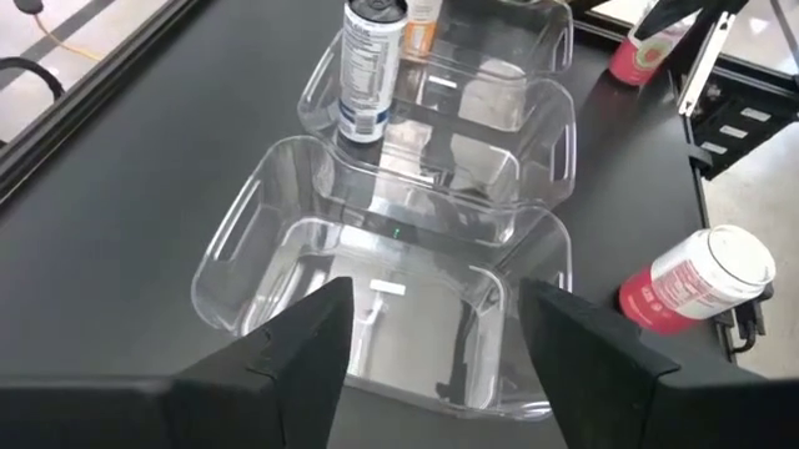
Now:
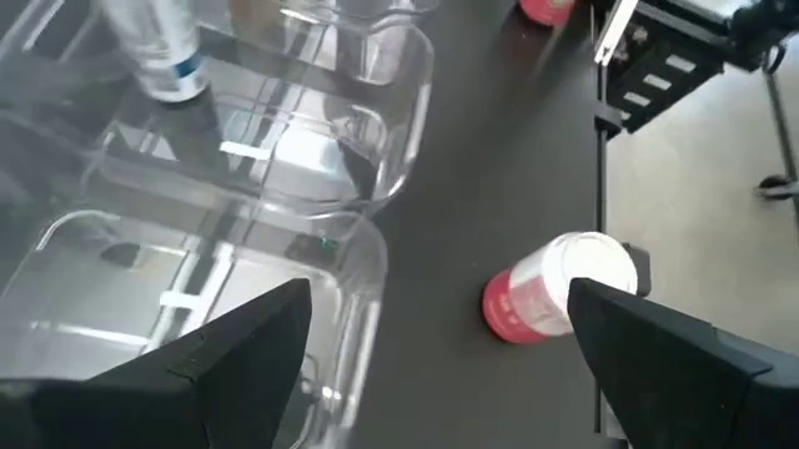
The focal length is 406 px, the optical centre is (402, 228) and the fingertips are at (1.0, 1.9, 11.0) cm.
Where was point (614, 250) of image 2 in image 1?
[750, 239]
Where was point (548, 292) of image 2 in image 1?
[698, 272]
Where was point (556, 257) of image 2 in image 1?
[701, 244]
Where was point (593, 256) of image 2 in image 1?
[733, 243]
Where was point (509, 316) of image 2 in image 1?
[653, 304]
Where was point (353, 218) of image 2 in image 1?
[538, 211]
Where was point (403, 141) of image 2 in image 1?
[559, 163]
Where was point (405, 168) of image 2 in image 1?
[569, 179]
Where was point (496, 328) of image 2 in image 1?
[636, 319]
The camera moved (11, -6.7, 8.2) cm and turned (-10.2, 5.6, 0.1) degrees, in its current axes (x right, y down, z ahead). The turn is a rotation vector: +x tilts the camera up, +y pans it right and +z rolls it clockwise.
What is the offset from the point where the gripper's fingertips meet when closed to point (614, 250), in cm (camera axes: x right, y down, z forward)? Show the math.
In image 1: (750, 239)
Lens distortion: small
Corrected for the turn = (750, 239) rotated by (10.2, -5.6, -0.1) degrees = (689, 168)
Shift in y = 168 - 250 = -82 px
Pixels from centre = 168 - 228 = -60 px
Depth = (focal length * move down - pixels from centre * move ahead) / shift = (406 * (-6.7) - (-60) * 8.2) / (-82) = (-2720.2 - (-492)) / (-82) = -2228.2 / (-82) = 27.2 cm
Right of the camera = (x - centre x) * depth / focal length = (614 - 402) * 27.2 / 406 = 14.2 cm
Down from the camera = (y - centre y) * depth / focal length = (250 - 228) * 27.2 / 406 = 1.5 cm
From the fingertips = (right, down, depth) - fingertips = (14.2, 1.5, 27.2) - (1.0, 1.9, 11.0) = (13.2, -0.4, 16.2) cm
If I closed now, would that point be between the fingertips? no
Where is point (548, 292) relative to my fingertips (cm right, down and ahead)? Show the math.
In image 1: (698, 272)
Lens distortion: small
Corrected for the turn = (698, 272) rotated by (10.2, -5.6, -0.1) degrees = (640, 199)
Shift in y = 199 - 292 = -93 px
Pixels from centre = 199 - 228 = -29 px
Depth = (focal length * move down - pixels from centre * move ahead) / shift = (406 * (-6.7) - (-29) * 8.2) / (-93) = (-2720.2 - (-237.8)) / (-93) = -2482.4 / (-93) = 26.7 cm
Right of the camera = (x - centre x) * depth / focal length = (548 - 402) * 26.7 / 406 = 9.6 cm
Down from the camera = (y - centre y) * depth / focal length = (292 - 228) * 26.7 / 406 = 4.2 cm
From the fingertips = (right, down, depth) - fingertips = (9.6, 4.2, 26.7) - (1.0, 1.9, 11.0) = (8.6, 2.3, 15.7) cm
If I closed now, would that point be between the fingertips? no
